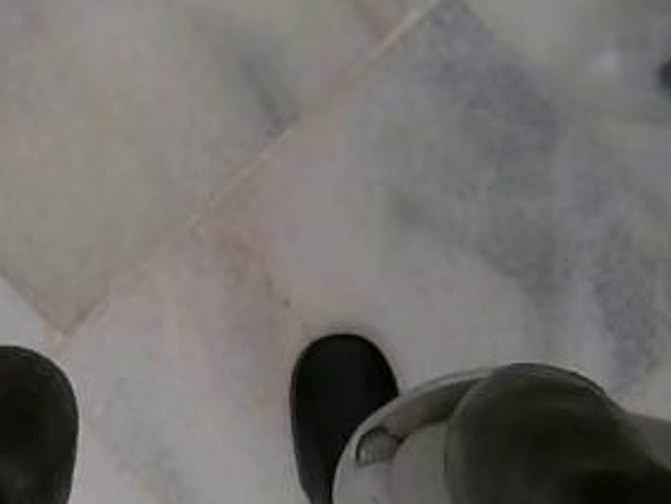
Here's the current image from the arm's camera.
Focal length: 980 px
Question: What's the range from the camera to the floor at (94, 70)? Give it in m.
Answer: 0.646 m from the camera.

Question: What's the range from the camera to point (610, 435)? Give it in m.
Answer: 0.085 m from the camera.

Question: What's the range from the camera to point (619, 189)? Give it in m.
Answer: 0.664 m from the camera.

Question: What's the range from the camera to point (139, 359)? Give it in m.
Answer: 0.631 m from the camera.

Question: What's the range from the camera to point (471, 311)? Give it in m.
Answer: 0.650 m from the camera.

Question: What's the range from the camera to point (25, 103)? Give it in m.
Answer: 0.641 m from the camera.

